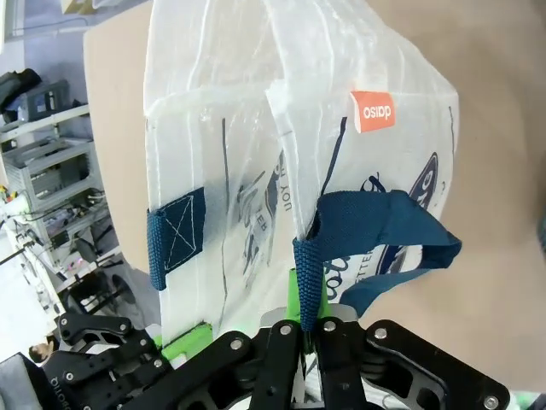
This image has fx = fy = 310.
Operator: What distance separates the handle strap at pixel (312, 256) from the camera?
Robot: 11.8 cm.
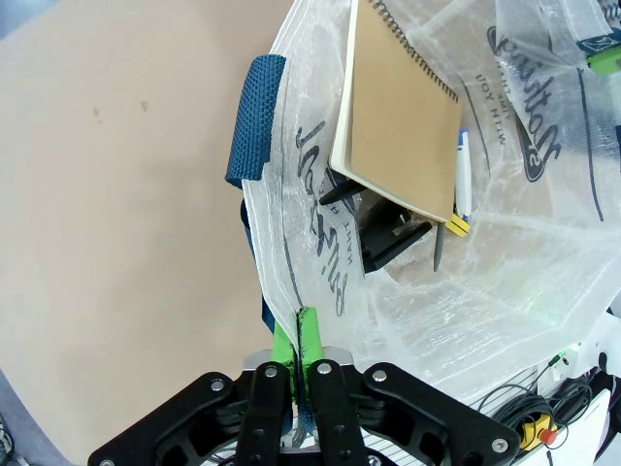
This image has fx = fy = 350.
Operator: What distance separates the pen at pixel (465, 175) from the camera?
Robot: 34.4 cm.
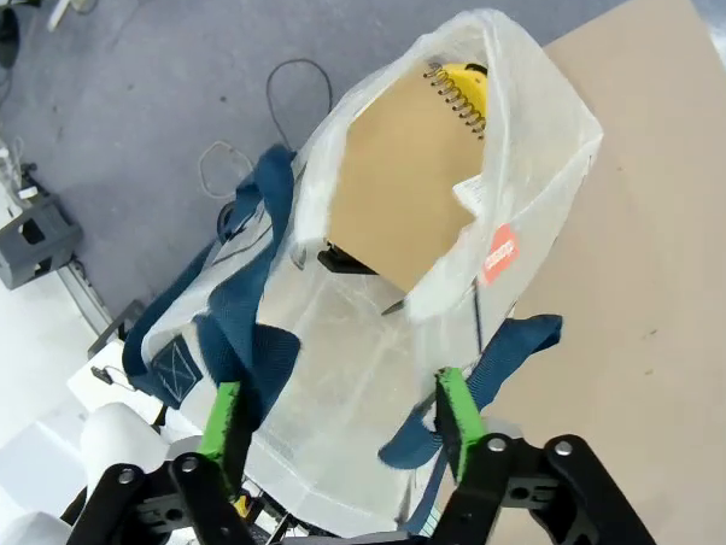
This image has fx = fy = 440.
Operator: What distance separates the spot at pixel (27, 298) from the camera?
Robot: 203.1 cm.
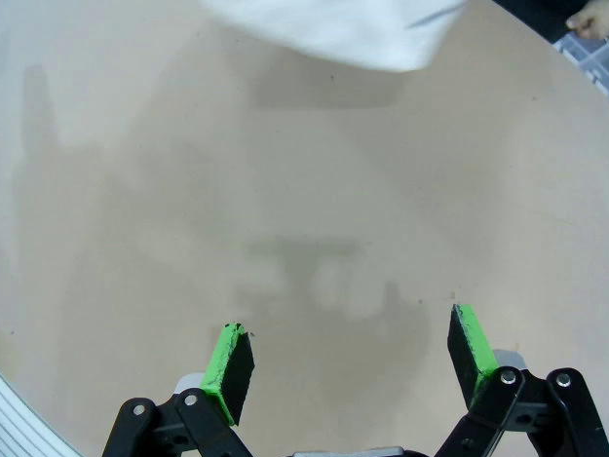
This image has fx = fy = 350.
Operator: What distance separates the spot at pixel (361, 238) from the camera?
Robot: 25.6 cm.
